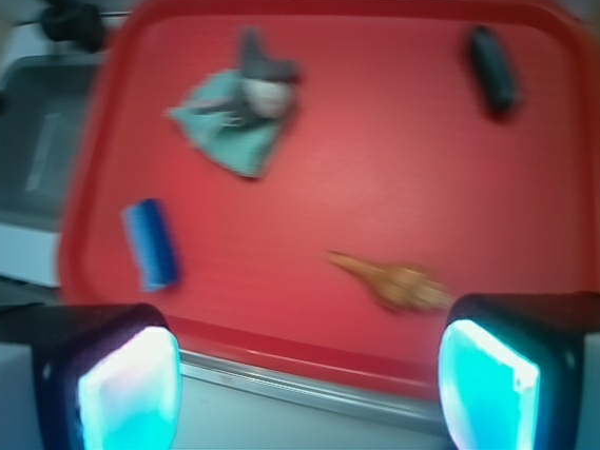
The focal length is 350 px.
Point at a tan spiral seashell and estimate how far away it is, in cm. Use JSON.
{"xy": [391, 281], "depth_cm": 28.1}
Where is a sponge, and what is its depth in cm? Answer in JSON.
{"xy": [151, 245], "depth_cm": 30.2}
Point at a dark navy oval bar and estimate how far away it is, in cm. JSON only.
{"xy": [491, 71], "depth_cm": 28.8}
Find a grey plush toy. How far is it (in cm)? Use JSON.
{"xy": [268, 86], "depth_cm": 31.3}
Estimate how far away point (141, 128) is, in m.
0.35
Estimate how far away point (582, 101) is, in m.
0.29
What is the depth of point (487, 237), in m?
0.28
